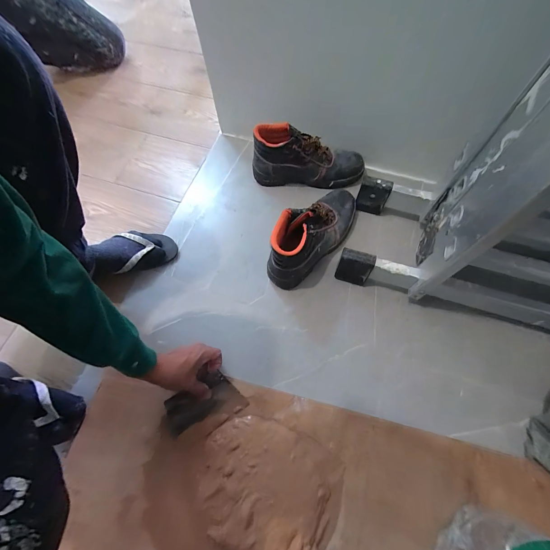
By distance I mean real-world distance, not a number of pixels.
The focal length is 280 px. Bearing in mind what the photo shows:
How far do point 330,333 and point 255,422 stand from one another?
0.233 metres

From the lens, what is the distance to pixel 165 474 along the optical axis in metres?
0.506

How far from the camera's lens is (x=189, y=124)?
853 mm

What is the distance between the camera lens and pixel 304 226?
56.3 centimetres

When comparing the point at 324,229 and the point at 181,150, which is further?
the point at 181,150

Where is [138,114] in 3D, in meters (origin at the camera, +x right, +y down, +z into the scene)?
(-0.430, -0.503, 0.878)

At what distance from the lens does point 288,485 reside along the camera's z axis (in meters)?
0.487

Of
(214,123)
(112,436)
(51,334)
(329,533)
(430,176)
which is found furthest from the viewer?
(214,123)

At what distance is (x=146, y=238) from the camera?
2.228ft

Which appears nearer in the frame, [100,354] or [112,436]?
[100,354]

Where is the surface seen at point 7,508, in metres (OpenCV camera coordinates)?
(-0.209, 0.182, 0.218)

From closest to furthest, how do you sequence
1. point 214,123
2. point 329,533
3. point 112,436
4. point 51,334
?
1. point 51,334
2. point 329,533
3. point 112,436
4. point 214,123

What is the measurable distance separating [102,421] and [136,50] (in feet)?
3.921

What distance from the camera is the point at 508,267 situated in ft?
1.487

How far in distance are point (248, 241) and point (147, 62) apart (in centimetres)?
80.5

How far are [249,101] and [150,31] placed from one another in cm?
77.0

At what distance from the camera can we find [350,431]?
52.2 centimetres

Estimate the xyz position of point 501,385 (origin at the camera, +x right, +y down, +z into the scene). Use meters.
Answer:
(0.447, 0.218, 0.551)

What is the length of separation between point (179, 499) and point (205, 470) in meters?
0.060

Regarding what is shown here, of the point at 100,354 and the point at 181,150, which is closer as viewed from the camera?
the point at 100,354

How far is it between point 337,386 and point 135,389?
0.407m

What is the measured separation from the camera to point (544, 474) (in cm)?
48.7

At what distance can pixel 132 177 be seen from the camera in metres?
0.782
